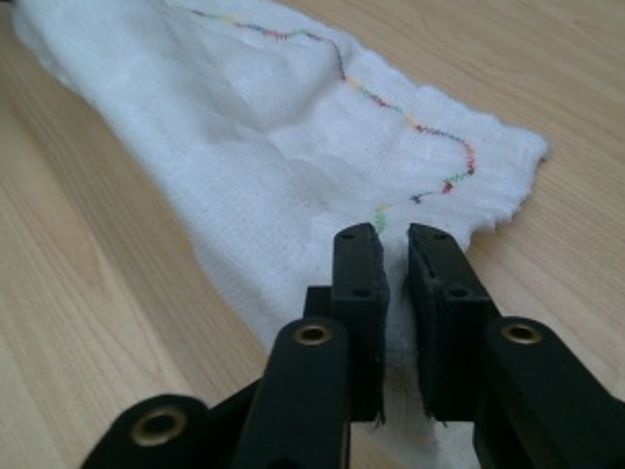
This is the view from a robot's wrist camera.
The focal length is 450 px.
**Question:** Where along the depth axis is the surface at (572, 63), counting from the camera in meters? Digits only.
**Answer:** 0.237

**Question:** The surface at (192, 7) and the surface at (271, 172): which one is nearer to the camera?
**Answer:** surface at (271, 172)

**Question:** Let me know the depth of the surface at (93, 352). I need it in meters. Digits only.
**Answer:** 0.181

